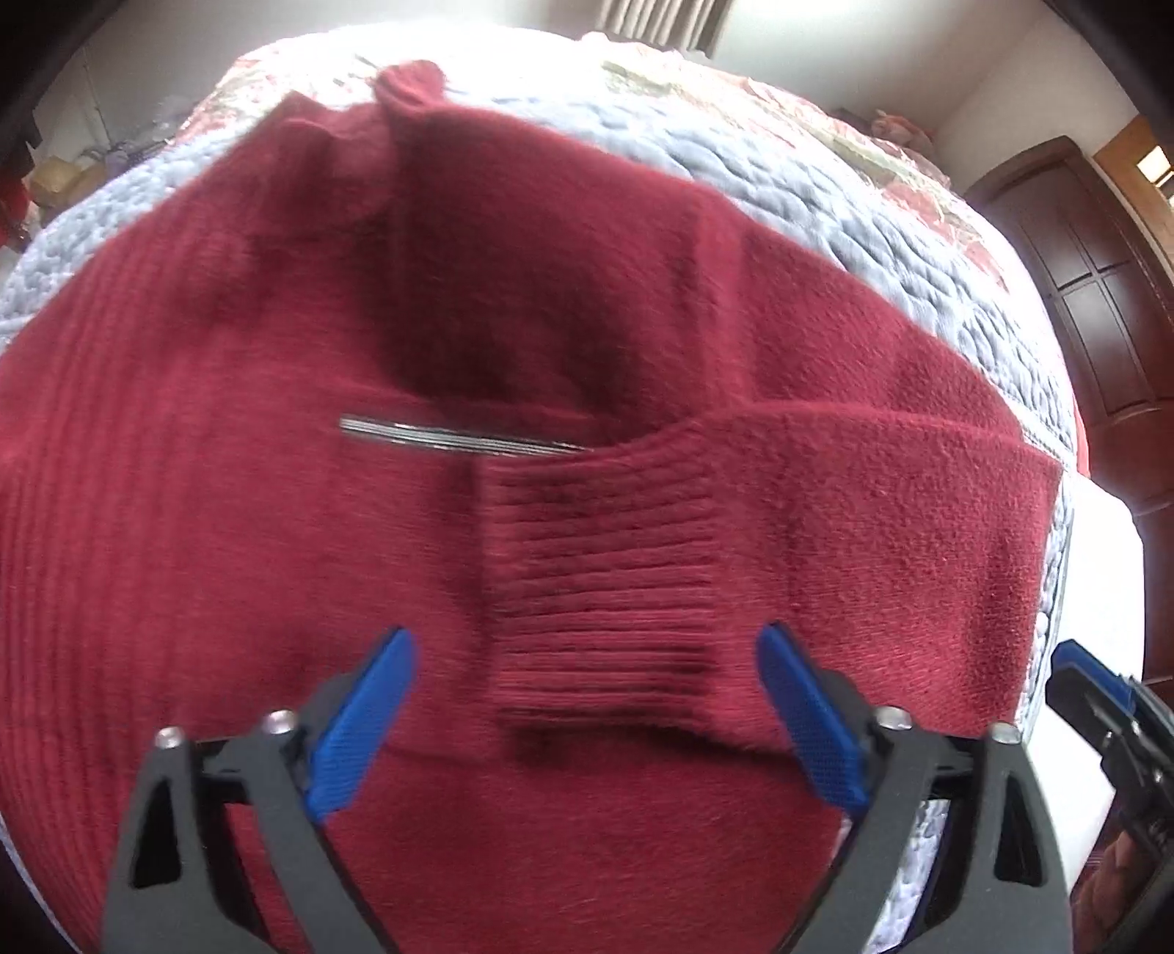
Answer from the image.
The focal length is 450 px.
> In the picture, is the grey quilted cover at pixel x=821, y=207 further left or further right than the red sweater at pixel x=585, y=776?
right
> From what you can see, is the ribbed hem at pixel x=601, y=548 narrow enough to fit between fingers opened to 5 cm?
no
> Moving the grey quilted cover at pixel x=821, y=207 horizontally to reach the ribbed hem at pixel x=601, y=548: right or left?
left
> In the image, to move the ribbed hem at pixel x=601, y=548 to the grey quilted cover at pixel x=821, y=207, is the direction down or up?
up
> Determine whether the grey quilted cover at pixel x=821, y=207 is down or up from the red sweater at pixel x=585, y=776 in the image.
up
